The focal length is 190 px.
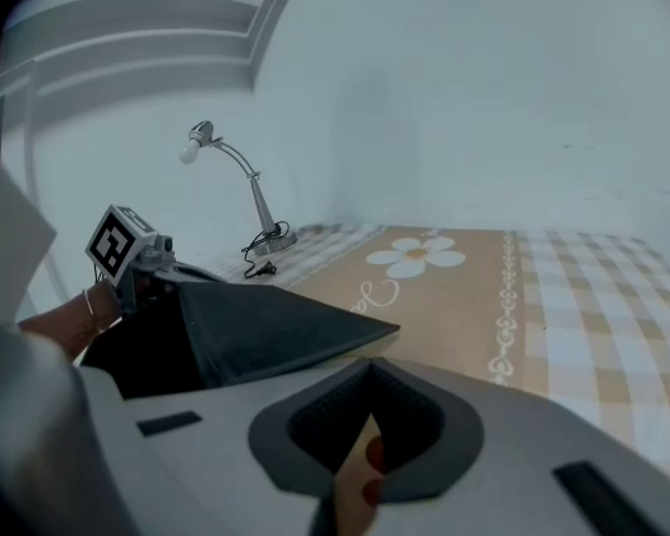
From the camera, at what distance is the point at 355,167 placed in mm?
521

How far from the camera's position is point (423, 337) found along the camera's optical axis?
0.525 feet

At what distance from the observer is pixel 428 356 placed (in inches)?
5.51

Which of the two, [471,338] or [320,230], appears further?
[320,230]

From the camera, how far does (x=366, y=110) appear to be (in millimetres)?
415

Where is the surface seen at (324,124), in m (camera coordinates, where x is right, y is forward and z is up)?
(-0.047, 0.523, 0.449)

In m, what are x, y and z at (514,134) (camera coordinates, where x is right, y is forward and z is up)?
(0.338, 0.223, 0.264)

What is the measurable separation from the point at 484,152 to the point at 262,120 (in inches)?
34.58

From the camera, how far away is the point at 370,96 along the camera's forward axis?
38.8 cm

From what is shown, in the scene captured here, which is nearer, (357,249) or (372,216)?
(357,249)

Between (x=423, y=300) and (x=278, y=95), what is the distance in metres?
0.872

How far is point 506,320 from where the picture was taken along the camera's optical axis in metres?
0.135

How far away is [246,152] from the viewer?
751 millimetres

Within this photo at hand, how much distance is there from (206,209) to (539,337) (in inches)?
37.20

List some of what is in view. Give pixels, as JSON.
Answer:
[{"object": "box", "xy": [250, 320]}]

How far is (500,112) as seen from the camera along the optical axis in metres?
0.222

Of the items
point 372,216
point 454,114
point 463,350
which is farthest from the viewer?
point 372,216

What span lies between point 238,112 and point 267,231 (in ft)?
1.967
